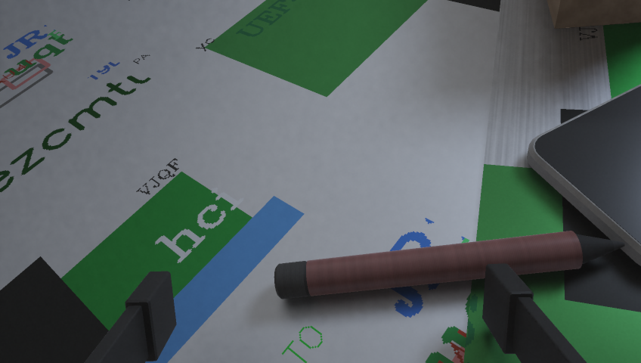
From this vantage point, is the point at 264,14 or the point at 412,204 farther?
the point at 264,14

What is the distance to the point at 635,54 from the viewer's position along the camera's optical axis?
0.717 feet

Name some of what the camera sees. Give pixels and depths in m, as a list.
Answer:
- marker (438, 264): 0.158 m

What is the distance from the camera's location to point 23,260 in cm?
21.2

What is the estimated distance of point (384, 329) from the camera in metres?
0.16

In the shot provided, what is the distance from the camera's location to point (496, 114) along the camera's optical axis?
0.693 feet

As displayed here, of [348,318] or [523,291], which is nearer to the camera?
[523,291]

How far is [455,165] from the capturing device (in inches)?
7.81

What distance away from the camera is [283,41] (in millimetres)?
282

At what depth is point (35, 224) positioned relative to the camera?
0.736 ft

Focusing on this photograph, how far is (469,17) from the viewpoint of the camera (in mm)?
262

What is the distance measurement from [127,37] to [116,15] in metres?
0.04

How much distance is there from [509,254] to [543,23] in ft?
0.49

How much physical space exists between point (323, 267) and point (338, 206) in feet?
0.12

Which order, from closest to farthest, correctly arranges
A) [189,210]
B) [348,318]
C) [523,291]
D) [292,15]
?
[523,291] → [348,318] → [189,210] → [292,15]

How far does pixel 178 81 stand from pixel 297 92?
0.254ft

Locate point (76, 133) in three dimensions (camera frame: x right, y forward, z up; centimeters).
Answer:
(-13.7, 26.4, 2.7)

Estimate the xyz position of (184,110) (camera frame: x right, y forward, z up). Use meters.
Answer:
(-0.075, 0.258, 0.039)
